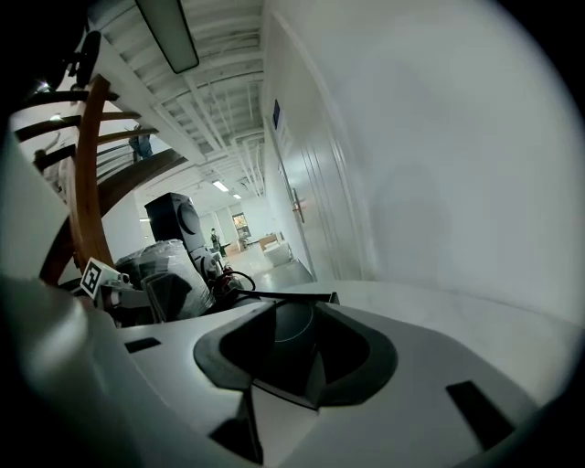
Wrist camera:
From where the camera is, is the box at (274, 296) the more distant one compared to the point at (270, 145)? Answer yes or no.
no
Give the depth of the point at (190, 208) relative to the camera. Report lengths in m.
1.925 meters, roughly.
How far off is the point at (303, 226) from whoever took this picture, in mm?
I'd estimate 1455 millimeters.
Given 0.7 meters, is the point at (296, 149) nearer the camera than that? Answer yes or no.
no
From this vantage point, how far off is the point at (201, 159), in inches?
84.3 inches.
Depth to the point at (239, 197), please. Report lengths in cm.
Estimated at 466.2 centimeters.
